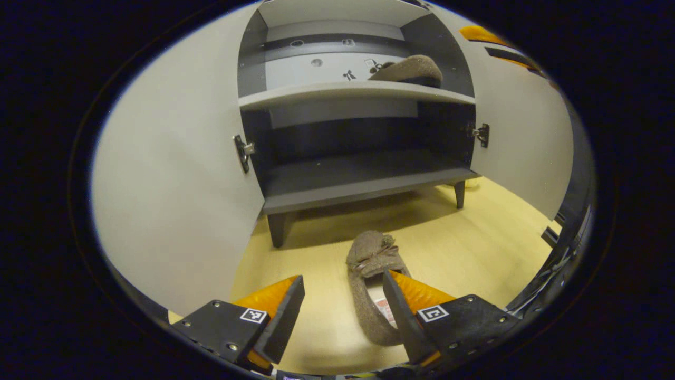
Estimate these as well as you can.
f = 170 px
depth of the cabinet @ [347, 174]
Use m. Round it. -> 0.35 meters
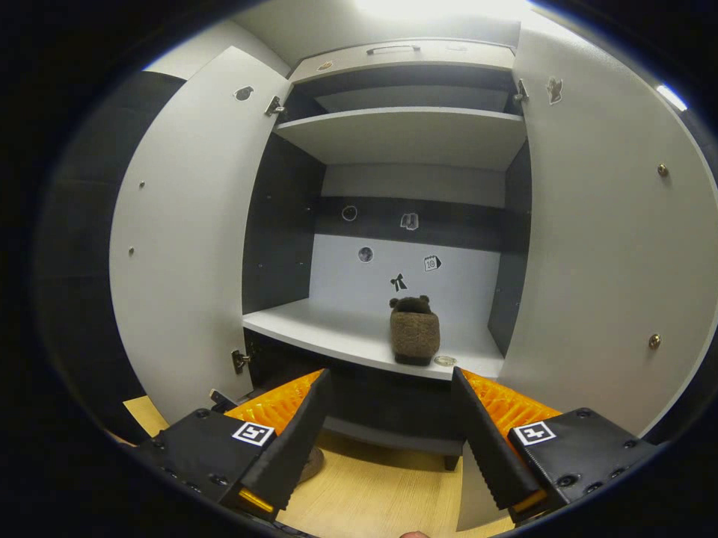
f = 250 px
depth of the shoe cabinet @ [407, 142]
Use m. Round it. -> 0.46 meters
